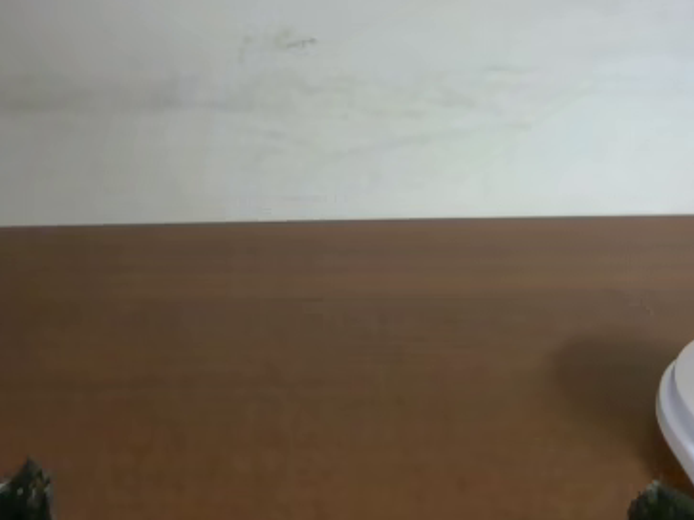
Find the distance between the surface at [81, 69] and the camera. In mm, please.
The depth is 570 mm.
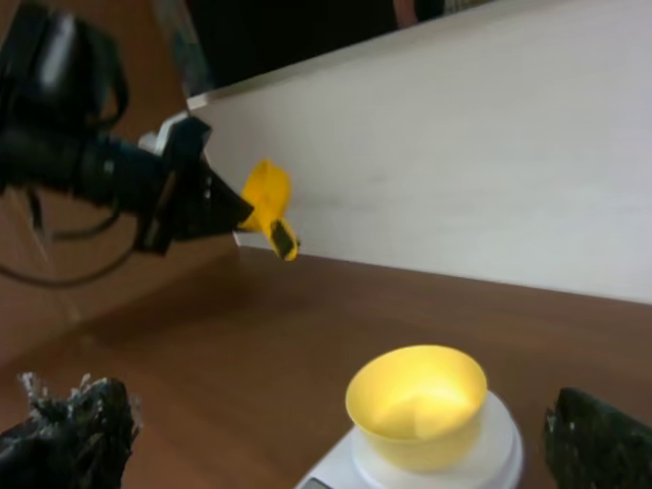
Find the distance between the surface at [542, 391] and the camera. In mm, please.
The depth is 439 mm.
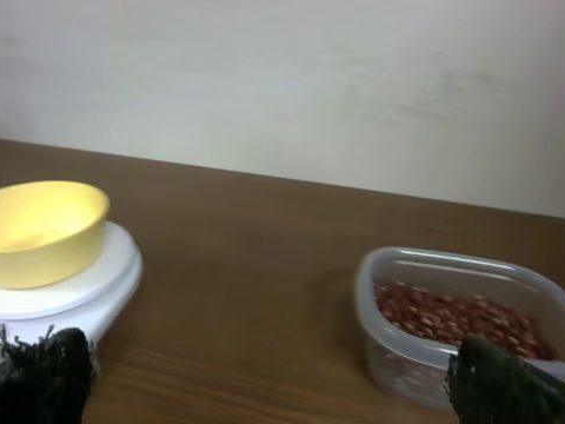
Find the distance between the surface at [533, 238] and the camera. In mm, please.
The depth is 531 mm.
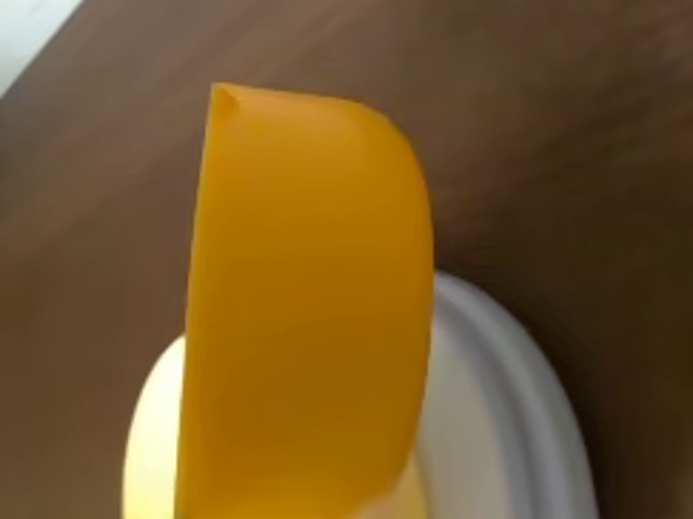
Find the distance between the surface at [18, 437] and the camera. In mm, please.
The depth is 646 mm.
